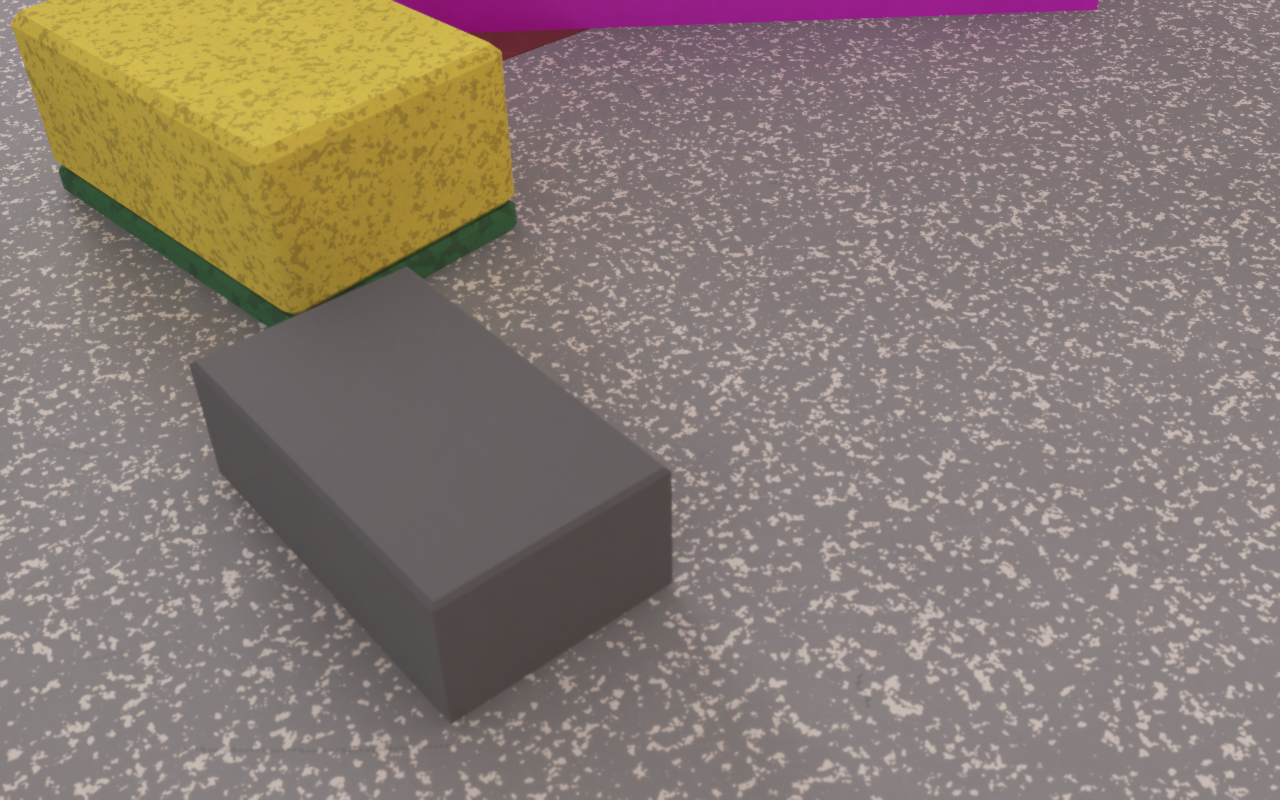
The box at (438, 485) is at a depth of 196 mm.
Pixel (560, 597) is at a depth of 196 mm.
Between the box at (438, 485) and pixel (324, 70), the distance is 99 mm.
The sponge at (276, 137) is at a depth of 239 mm.
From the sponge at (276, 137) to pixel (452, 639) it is 100 mm.
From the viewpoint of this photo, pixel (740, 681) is 199 mm away.
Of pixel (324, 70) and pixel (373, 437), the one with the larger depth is pixel (324, 70).
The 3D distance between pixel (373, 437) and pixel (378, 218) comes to 69 mm.
